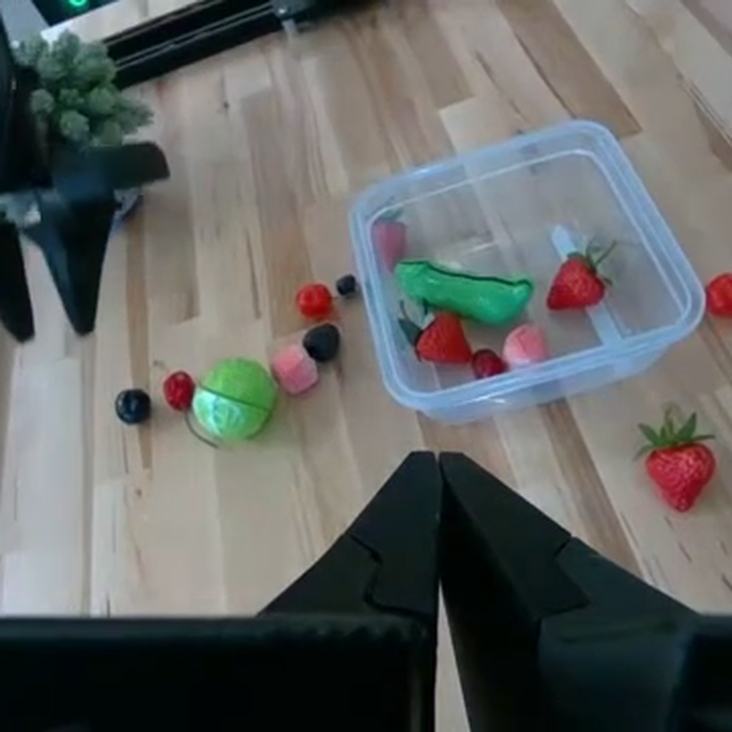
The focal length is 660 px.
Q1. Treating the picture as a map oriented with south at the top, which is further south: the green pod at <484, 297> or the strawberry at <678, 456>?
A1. the green pod

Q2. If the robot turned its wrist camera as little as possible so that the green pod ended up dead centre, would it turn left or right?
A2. right

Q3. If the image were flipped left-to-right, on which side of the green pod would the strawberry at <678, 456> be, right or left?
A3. left

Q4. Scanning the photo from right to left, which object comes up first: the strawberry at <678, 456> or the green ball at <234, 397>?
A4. the strawberry

